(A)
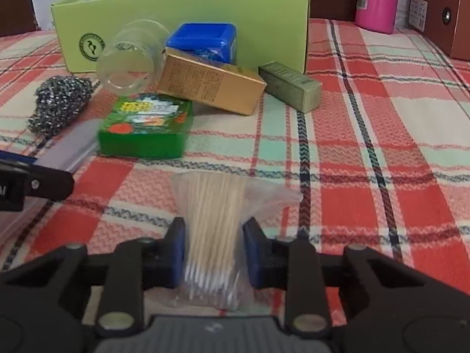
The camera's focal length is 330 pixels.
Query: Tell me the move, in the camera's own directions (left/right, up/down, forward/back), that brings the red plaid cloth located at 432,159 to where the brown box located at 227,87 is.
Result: Left 149 millimeters / up 56 millimeters / forward 54 millimeters
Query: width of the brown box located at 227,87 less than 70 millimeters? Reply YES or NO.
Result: YES
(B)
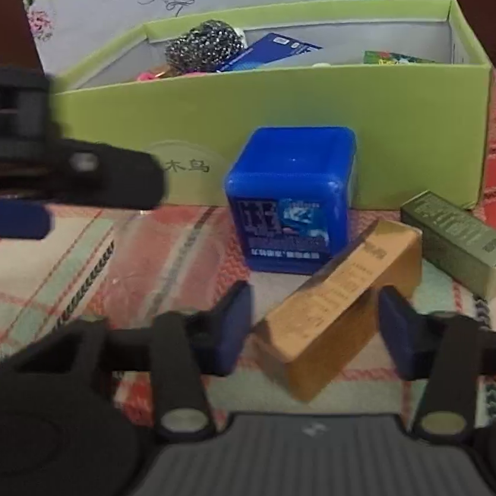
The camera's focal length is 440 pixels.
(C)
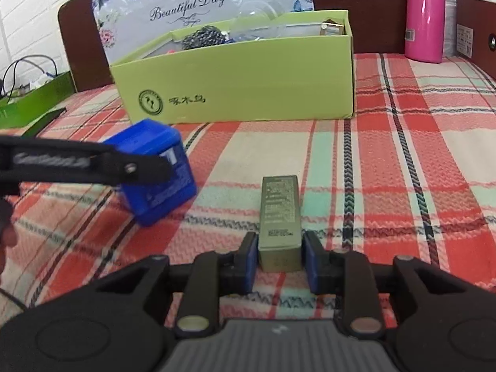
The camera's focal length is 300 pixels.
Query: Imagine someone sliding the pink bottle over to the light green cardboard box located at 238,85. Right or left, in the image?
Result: Left
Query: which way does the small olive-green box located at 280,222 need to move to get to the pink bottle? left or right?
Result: Right
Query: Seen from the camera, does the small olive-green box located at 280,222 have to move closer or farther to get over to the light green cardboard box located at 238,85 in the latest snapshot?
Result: Farther
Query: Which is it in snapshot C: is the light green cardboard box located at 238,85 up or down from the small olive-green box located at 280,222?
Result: Up
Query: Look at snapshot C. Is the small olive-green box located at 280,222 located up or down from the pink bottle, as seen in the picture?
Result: Down
